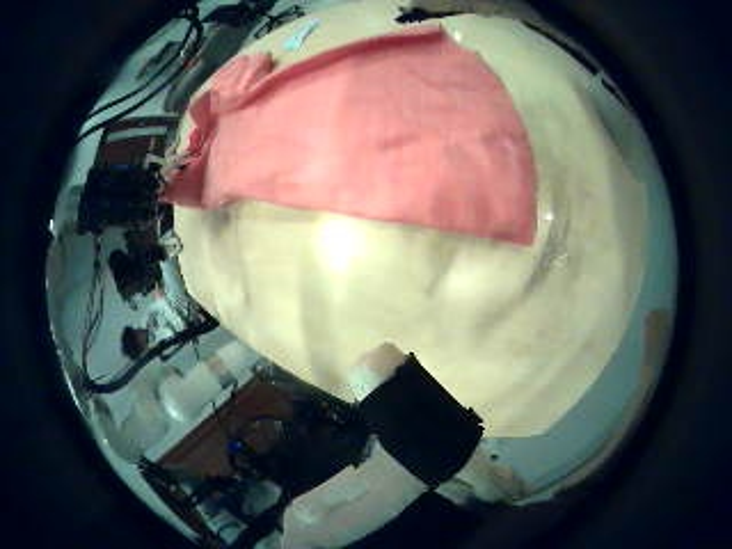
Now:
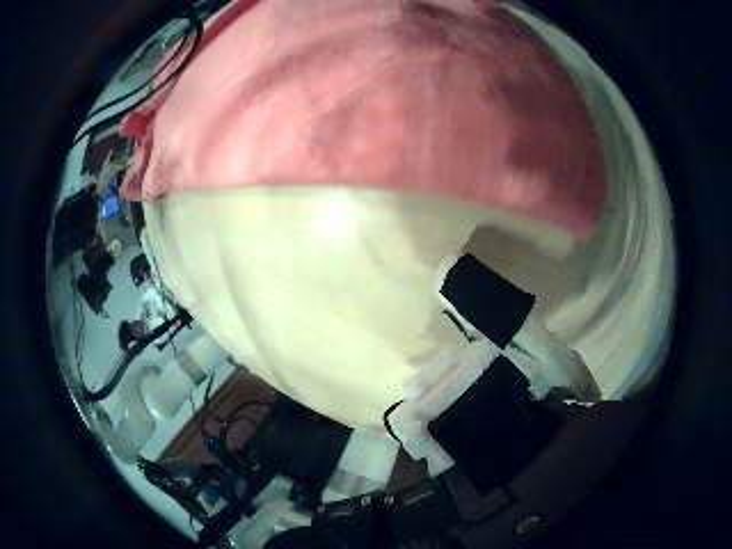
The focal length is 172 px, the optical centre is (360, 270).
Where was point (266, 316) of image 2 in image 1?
[343, 303]
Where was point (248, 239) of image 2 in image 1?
[348, 245]
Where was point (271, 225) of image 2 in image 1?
[373, 237]
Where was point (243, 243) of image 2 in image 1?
[342, 248]
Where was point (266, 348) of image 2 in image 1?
[327, 337]
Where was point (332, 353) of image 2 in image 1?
[396, 324]
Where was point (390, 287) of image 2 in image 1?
[441, 269]
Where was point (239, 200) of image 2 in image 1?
[347, 220]
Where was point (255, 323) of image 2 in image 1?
[326, 312]
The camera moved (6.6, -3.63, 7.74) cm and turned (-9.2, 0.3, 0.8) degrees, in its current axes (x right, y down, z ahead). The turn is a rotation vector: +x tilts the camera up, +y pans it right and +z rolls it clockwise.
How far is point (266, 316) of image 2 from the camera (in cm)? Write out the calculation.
Same point in image 1: (343, 303)
Lens distortion: too large to triangulate
Estimated depth ≈ 14.7 cm
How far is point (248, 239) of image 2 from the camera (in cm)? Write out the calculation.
Same point in image 1: (348, 245)
Lens distortion: too large to triangulate
Estimated depth ≈ 11.0 cm
